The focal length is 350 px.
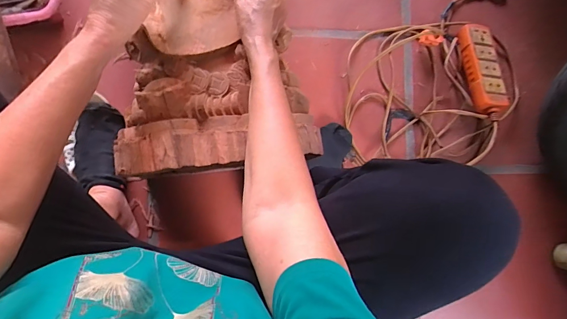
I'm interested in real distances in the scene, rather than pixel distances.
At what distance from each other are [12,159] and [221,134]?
219mm

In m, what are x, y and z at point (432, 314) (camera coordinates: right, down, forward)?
(0.320, 0.332, 0.744)

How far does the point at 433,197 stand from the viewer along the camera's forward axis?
30.2cm

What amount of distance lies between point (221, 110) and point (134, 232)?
283 millimetres

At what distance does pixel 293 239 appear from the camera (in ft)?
0.98

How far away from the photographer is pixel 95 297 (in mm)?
258

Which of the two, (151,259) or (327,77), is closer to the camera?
(151,259)

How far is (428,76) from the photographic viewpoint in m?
0.72

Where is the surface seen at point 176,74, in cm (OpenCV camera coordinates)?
(-14.6, -11.7, 47.5)

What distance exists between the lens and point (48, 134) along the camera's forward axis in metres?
0.33

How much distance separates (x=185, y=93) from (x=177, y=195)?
254mm

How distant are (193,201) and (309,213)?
37.3cm

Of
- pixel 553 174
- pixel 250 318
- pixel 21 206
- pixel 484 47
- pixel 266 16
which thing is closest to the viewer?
pixel 250 318

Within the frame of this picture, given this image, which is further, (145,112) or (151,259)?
(145,112)

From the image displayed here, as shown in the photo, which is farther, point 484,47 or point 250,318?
point 484,47

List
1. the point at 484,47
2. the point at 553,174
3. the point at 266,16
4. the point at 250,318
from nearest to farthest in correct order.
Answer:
1. the point at 250,318
2. the point at 266,16
3. the point at 484,47
4. the point at 553,174

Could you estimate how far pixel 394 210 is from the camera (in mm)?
309

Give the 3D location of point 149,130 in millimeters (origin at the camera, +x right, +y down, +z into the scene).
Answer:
(-177, -39, 459)

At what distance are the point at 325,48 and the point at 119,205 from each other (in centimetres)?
47.9

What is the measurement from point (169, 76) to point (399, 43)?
40.9 centimetres

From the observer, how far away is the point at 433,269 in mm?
302

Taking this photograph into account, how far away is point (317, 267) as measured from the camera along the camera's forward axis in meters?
0.28

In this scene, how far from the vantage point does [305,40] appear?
0.69 m
